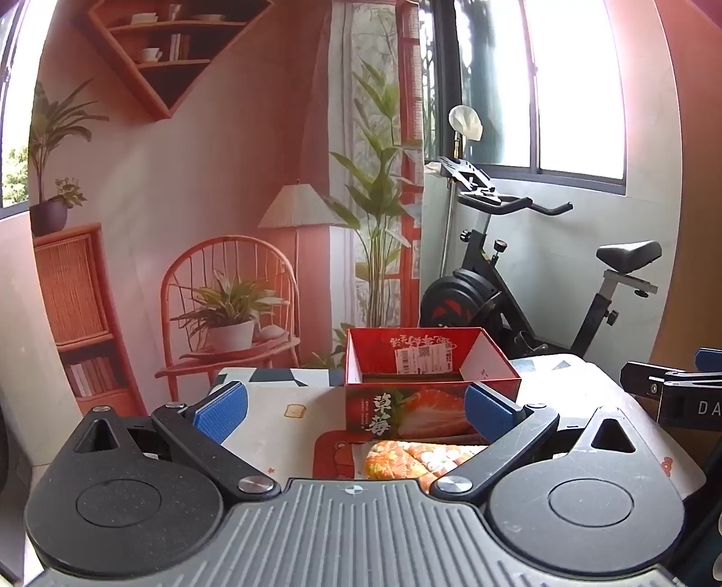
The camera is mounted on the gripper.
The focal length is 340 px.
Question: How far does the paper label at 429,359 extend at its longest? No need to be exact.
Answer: In real life, the paper label at 429,359 is about 5 inches long.

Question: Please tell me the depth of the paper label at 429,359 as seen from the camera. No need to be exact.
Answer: The depth of the paper label at 429,359 is 30 inches.

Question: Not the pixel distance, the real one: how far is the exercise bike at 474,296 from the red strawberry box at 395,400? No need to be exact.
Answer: The vector from the exercise bike at 474,296 to the red strawberry box at 395,400 has a length of 38 inches.

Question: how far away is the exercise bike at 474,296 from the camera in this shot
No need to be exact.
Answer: The picture puts the exercise bike at 474,296 at a depth of 54 inches.

